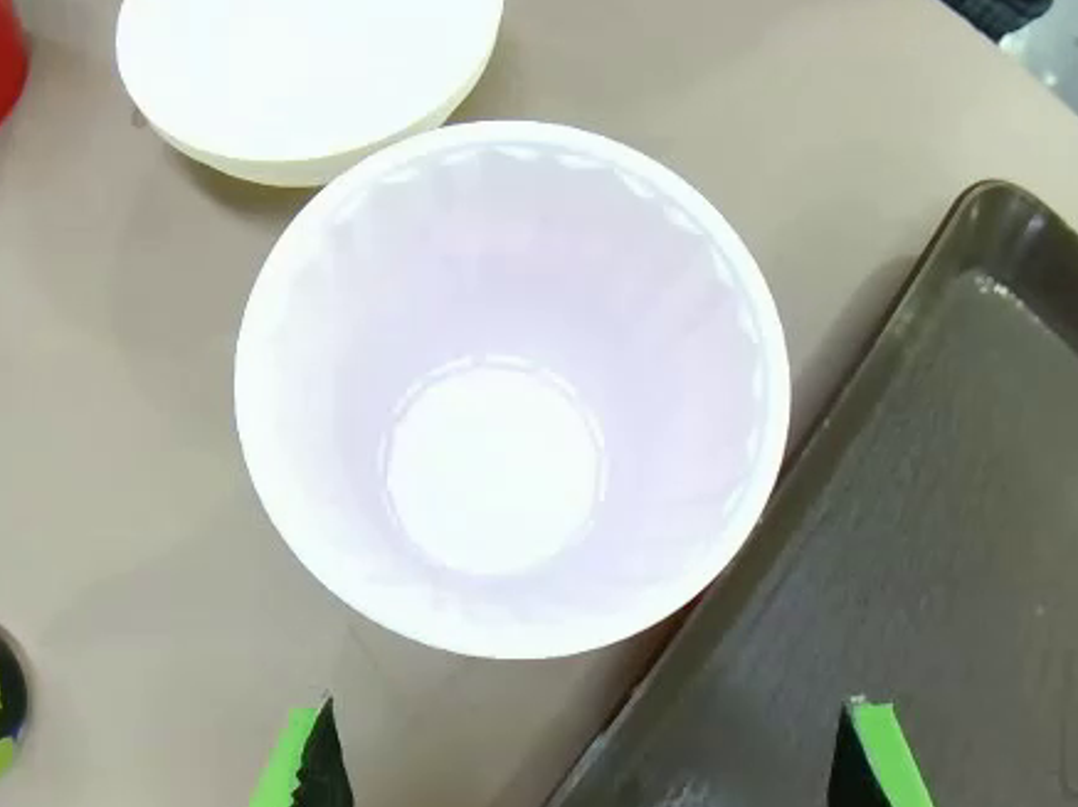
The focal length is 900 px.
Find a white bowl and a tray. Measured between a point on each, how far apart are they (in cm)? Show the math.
White bowl: pixel (511, 366), depth ~ 24.5 cm
Tray: pixel (1000, 549), depth ~ 27.0 cm
Gap in the image plane ~ 16.6 cm
Depth gap = 27.0 - 24.5 = 2.5 cm
Total distance = sqrt(gap in the image plane**2 + depth gap**2) = sqrt(16.6**2 + 2.5**2) = 16.8 cm
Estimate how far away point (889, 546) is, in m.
0.265
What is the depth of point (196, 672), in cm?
23.4
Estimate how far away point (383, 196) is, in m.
0.161
